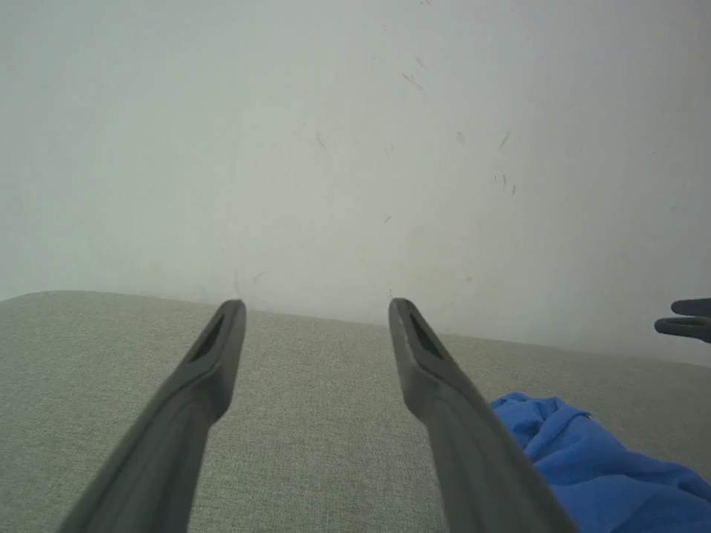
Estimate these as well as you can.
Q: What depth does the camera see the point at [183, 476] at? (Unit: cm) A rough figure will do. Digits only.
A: 6
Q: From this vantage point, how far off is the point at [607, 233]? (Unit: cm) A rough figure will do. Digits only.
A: 60
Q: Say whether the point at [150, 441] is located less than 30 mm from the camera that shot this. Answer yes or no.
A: no
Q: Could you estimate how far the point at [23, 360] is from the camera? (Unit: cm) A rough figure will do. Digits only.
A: 32
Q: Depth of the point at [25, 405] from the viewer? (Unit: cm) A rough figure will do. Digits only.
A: 27
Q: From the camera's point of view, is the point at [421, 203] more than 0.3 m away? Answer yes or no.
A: yes
